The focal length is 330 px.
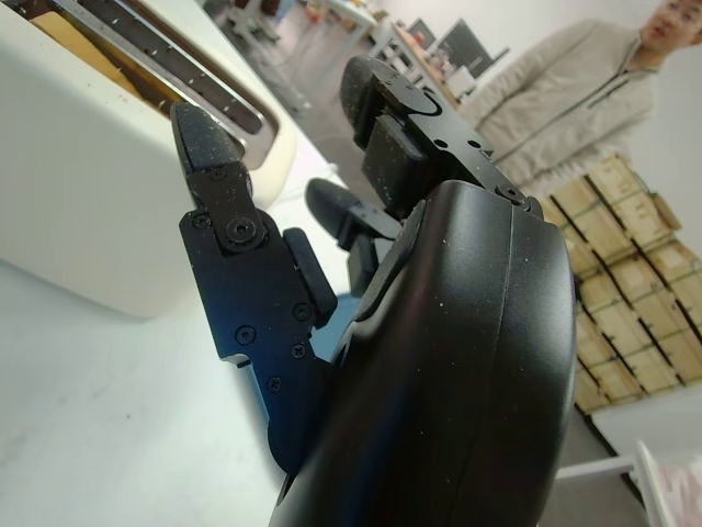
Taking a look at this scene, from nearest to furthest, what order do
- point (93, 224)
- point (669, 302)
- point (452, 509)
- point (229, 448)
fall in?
point (452, 509) < point (93, 224) < point (229, 448) < point (669, 302)

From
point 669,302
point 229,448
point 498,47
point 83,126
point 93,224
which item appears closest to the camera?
point 83,126

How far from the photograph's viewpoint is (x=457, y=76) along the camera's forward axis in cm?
283.3

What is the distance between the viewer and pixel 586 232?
2.80m

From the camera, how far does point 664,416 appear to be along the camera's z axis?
2.91m

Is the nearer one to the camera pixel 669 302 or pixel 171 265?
pixel 171 265

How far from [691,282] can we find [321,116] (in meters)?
3.27

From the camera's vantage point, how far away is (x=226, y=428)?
258mm

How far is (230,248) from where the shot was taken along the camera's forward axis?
0.07m

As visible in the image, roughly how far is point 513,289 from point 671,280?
12.014 ft

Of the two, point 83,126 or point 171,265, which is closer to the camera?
point 83,126

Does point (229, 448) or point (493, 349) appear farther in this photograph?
point (229, 448)

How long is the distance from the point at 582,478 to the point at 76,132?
2004mm

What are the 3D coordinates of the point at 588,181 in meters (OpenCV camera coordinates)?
(2.045, -0.626, 2.690)

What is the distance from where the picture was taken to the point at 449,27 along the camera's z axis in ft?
10.24

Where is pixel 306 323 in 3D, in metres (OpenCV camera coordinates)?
(-0.007, 0.014, 0.071)

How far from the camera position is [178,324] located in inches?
10.83

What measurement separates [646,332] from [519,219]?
3843 mm

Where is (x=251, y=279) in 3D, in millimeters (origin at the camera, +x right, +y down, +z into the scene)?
(-20, 5, 74)

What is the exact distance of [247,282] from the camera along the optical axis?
7.4 centimetres

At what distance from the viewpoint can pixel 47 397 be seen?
19.9 centimetres

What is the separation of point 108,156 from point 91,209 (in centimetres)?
4.0

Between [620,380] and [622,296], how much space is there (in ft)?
2.79
